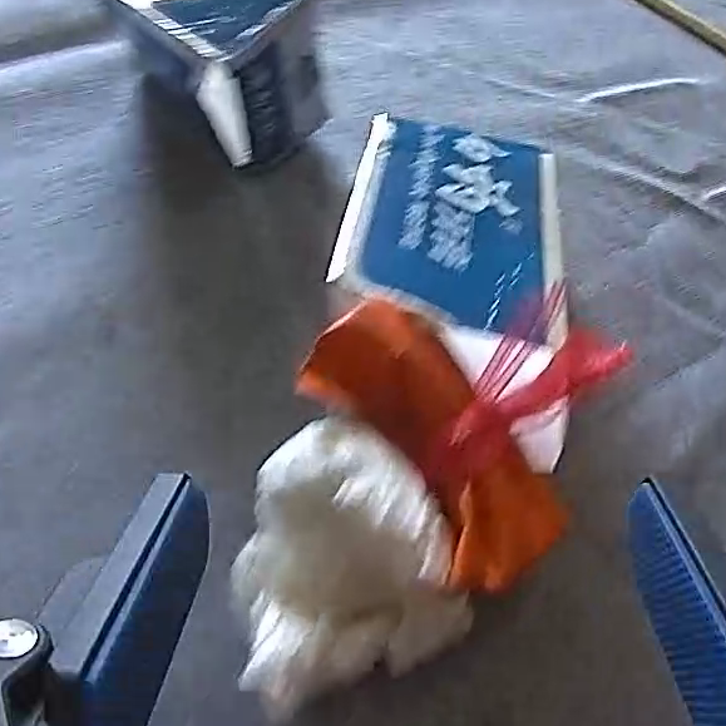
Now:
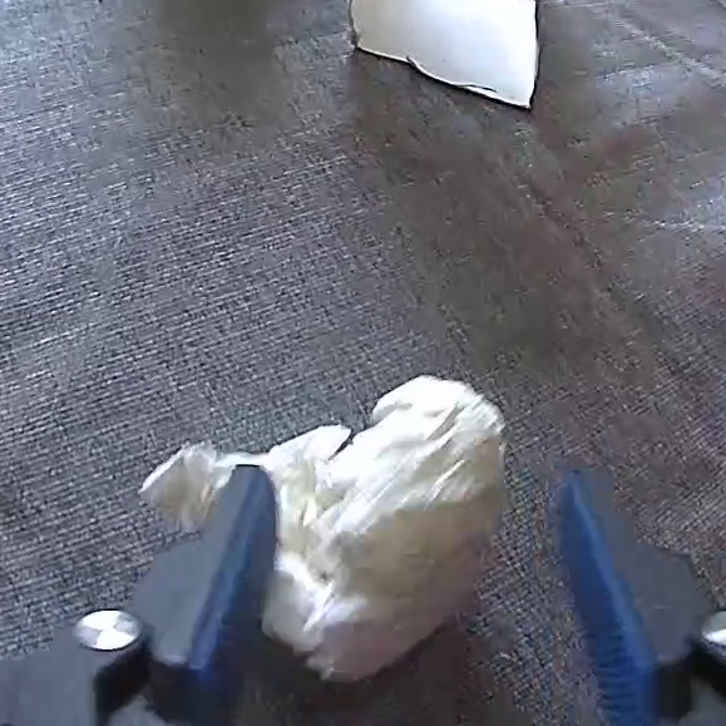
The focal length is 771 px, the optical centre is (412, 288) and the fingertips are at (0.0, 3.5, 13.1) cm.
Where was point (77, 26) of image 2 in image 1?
[82, 384]
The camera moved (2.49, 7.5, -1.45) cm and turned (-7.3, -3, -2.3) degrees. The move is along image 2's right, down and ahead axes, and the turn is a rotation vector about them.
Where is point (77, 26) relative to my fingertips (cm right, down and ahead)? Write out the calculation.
In image 1: (82, 384)
Lens distortion: too large to triangulate
Depth ≈ 20.4 cm
Right of the camera ≈ -10.0 cm
Down from the camera ≈ -7.8 cm
Offset = (right, down, depth) - fingertips = (-10.0, -7.8, 20.4) - (0.0, 3.5, 13.1) = (-10.0, -11.3, 7.3) cm
Between the fingers? no
